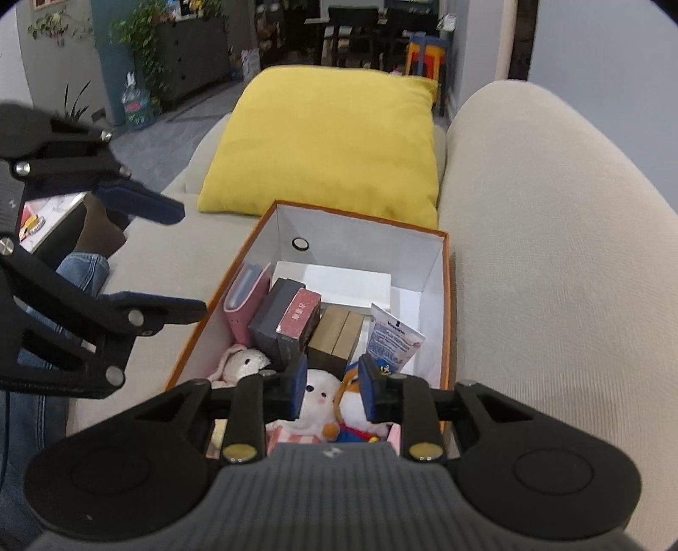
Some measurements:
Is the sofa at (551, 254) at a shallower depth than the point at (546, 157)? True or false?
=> true
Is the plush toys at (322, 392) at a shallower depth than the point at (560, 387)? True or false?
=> false
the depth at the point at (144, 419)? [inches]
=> The point at (144, 419) sits about 2.5 in away.
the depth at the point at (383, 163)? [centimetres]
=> Somewhere near 49.2 cm.
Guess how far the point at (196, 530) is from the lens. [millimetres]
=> Looks like 34 mm.
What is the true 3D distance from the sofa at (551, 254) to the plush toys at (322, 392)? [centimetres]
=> Roughly 23.5 cm.
